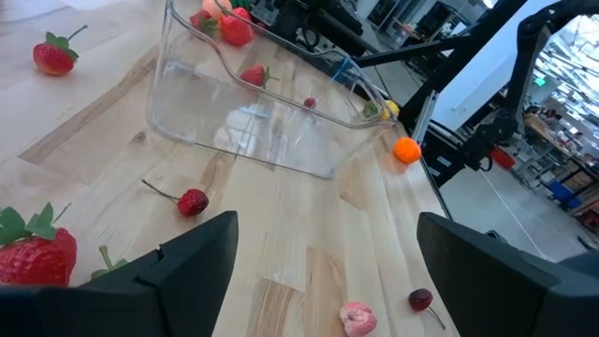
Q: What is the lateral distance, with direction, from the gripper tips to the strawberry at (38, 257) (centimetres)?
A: left 12.8 cm
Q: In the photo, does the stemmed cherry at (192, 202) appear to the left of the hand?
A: yes
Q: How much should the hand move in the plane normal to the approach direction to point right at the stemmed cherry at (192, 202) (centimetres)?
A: left 8.1 cm and down 3.0 cm
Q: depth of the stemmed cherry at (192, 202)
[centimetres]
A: 19.4 cm
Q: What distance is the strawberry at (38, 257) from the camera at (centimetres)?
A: 13.4 cm
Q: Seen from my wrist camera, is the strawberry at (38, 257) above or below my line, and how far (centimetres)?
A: down 2.7 cm
